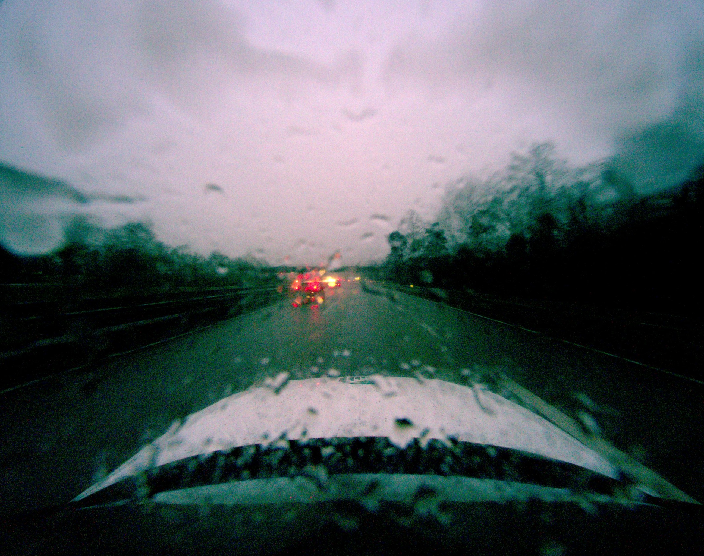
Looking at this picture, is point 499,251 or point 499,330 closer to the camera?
point 499,330

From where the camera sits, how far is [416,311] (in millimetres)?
12052

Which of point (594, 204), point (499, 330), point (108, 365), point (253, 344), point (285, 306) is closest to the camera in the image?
point (108, 365)

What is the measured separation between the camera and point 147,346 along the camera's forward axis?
642cm

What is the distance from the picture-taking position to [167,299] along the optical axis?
29.1 ft

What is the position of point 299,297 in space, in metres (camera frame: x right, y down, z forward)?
(-3.38, 1.19, 15.42)

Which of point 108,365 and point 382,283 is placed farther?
point 382,283

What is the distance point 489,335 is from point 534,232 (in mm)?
30177

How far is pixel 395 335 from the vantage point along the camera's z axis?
7.19 m

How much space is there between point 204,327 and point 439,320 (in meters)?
8.35

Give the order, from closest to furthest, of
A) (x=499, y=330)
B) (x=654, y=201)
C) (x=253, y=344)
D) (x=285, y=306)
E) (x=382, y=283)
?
(x=253, y=344)
(x=499, y=330)
(x=285, y=306)
(x=654, y=201)
(x=382, y=283)

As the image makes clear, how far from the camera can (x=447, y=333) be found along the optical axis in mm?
7252

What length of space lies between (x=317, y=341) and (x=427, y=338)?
2.80 metres

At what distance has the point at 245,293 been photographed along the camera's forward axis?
1535 cm

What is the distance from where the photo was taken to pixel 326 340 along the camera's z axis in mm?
6688

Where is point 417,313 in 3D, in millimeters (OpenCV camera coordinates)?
(2581, 1597, 11332)

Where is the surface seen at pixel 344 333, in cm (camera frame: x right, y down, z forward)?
(-34, 157, 727)

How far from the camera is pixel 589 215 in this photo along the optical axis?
29.9 meters

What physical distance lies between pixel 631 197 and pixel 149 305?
30704mm

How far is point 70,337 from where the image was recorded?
598cm

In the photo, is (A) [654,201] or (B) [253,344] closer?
(B) [253,344]

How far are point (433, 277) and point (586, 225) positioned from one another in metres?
19.1

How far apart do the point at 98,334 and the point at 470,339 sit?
33.0 ft
